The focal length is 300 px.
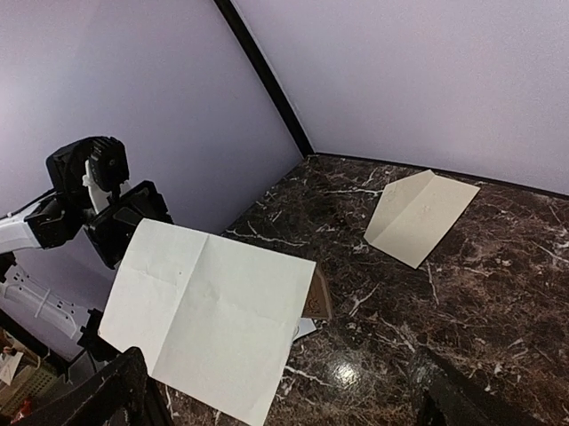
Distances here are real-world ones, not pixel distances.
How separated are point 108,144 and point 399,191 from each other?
1.646 feet

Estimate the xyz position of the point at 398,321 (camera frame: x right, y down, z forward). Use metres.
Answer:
(0.175, 0.154, 0.393)

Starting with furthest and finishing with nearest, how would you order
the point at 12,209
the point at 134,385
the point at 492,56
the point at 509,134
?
the point at 12,209, the point at 509,134, the point at 492,56, the point at 134,385

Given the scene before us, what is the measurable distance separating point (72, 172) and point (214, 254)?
9.03 inches

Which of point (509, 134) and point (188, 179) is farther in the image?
point (188, 179)

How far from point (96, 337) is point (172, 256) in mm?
404

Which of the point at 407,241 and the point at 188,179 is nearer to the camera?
the point at 407,241

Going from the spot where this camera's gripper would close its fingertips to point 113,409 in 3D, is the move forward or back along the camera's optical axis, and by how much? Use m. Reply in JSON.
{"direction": "back", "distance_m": 0.024}

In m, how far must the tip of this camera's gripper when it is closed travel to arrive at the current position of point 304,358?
0.37

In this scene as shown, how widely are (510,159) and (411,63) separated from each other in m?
0.26

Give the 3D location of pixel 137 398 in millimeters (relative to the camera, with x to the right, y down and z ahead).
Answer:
(-47, 63, 83)

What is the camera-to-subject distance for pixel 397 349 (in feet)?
1.19

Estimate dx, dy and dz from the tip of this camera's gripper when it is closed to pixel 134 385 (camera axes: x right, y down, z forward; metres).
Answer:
(-0.047, 0.005, -0.011)

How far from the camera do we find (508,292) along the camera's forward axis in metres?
0.33

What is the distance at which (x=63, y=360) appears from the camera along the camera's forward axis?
66.7 cm

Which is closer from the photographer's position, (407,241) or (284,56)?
(407,241)

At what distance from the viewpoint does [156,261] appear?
258 mm

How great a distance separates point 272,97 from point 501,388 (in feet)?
2.88

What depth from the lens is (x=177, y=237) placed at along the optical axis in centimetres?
26.1

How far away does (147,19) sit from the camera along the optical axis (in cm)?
61.9

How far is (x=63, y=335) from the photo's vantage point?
2.189 feet

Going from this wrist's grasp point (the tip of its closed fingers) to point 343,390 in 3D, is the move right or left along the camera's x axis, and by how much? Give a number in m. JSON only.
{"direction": "right", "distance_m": 0.090}

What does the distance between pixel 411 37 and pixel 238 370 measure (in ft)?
1.85

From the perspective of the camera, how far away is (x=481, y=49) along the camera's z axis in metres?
0.36

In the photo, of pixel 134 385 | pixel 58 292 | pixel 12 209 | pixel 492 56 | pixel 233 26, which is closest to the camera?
pixel 134 385

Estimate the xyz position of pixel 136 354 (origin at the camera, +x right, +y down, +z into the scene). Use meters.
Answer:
(-0.047, 0.048, 0.089)

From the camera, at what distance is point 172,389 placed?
0.48m
